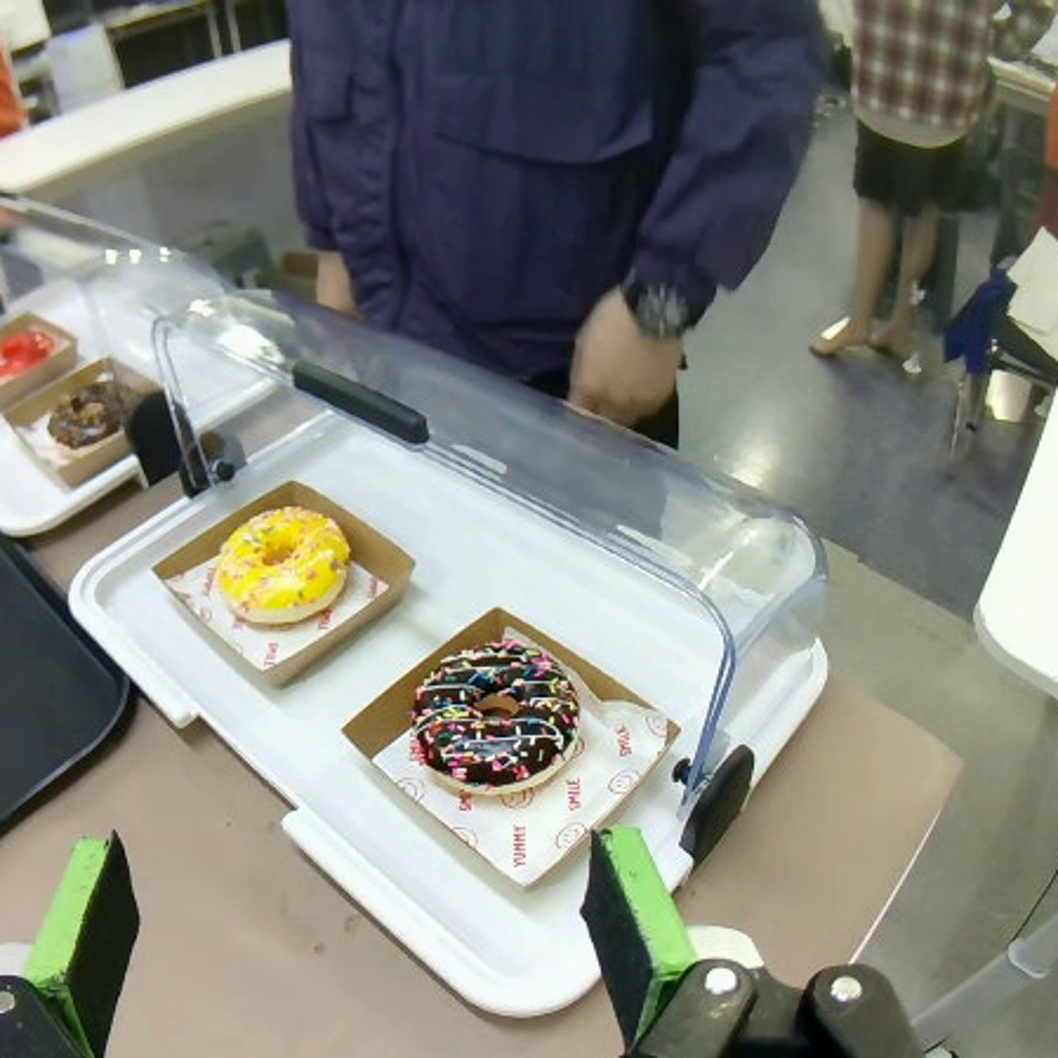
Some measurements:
how wide would u say the yellow donut near (283, 566) is
Answer in millimeters. 90 mm
